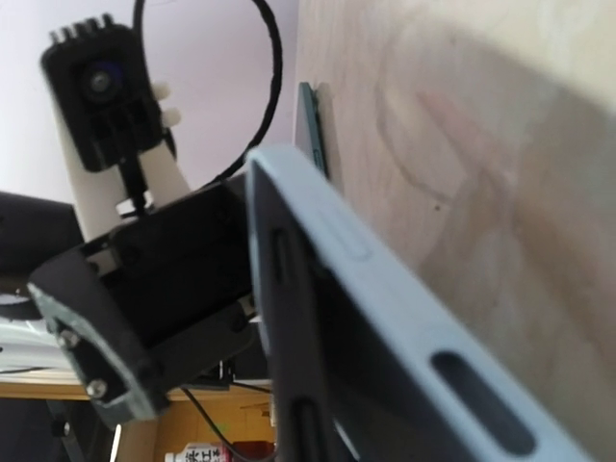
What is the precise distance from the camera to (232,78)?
1.927 ft

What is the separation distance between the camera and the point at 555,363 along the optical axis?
0.080 m

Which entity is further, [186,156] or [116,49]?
[186,156]

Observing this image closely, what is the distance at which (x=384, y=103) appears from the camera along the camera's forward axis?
0.626 feet

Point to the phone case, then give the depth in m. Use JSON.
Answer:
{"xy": [385, 289], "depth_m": 0.078}

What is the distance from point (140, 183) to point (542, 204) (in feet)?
0.520

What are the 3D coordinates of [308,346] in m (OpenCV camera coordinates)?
(0.001, 0.017, 0.073)

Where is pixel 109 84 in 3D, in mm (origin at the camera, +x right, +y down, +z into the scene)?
(-70, -53, 166)

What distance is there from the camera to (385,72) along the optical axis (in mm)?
187

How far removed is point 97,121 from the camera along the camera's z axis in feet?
0.551

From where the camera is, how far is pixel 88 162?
0.170 m

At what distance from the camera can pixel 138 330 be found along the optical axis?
0.583 feet

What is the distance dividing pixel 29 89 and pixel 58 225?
42.7 centimetres

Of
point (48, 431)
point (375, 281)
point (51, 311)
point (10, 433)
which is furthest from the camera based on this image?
point (48, 431)

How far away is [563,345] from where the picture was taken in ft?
0.256

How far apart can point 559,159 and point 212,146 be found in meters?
0.582

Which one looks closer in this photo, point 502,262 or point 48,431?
point 502,262
